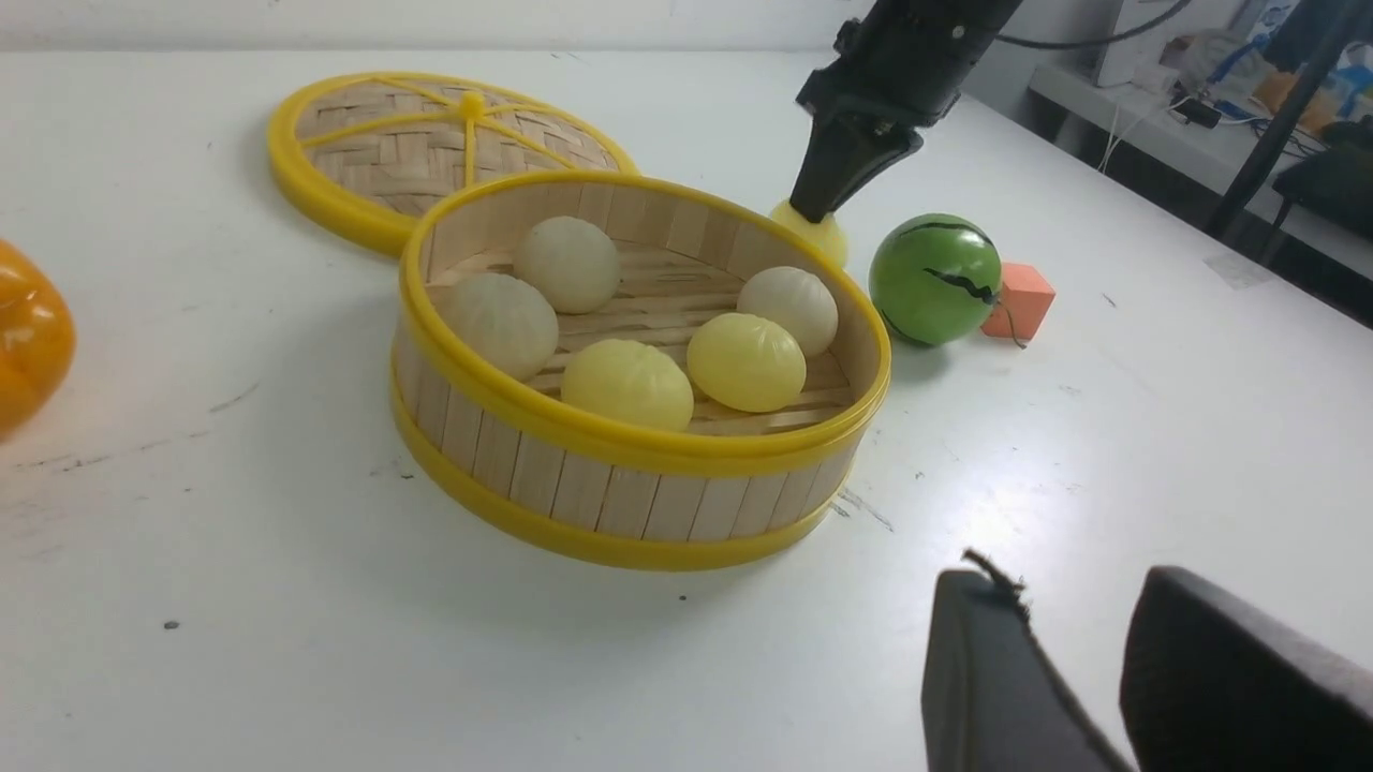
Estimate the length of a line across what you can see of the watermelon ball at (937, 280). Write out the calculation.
Real size: about 7.3 cm
Edge pixels: (901, 225), (971, 330)
Size in the image = sqrt((971 - 901)^2 + (330 - 225)^2) = 126 px
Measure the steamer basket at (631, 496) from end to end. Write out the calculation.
Real size: about 19.3 cm
Edge pixels: (401, 300), (858, 443)
Size in the image = sqrt((858 - 401)^2 + (443 - 300)^2) = 479 px
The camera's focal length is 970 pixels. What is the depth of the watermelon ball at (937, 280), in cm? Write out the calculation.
Distance from the camera = focal length * real size / size in the image = 970 * 7.3 / 126 = 56.2 cm
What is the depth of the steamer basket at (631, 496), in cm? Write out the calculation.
Distance from the camera = focal length * real size / size in the image = 970 * 19.3 / 479 = 39.1 cm
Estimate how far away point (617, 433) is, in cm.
34.7
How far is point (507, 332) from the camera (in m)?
0.392
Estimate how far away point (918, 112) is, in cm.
50.0
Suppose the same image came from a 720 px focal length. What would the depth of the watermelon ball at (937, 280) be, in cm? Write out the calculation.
Distance from the camera = focal length * real size / size in the image = 720 * 7.3 / 126 = 41.7 cm
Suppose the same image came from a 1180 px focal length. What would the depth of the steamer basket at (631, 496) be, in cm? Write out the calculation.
Distance from the camera = focal length * real size / size in the image = 1180 * 19.3 / 479 = 47.5 cm
